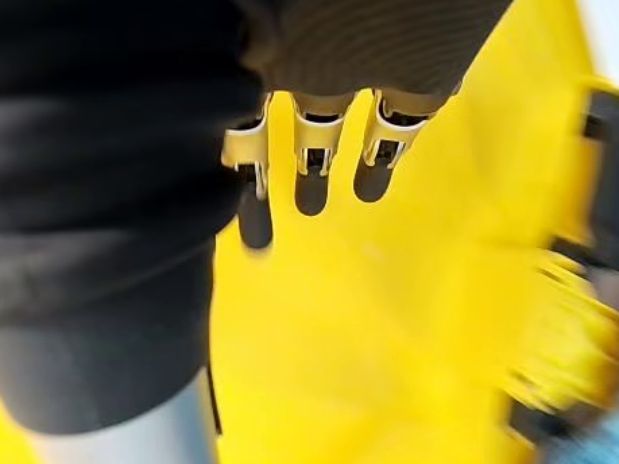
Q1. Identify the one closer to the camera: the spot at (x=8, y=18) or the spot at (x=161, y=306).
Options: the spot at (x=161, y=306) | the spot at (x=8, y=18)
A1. the spot at (x=8, y=18)

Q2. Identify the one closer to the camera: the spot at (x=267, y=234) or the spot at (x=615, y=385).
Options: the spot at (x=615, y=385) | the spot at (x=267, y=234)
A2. the spot at (x=267, y=234)

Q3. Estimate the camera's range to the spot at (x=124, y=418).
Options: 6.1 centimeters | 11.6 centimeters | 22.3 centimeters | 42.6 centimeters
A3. 6.1 centimeters

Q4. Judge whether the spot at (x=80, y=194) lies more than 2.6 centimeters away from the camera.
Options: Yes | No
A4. Yes

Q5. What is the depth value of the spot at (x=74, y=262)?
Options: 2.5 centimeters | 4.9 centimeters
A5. 4.9 centimeters

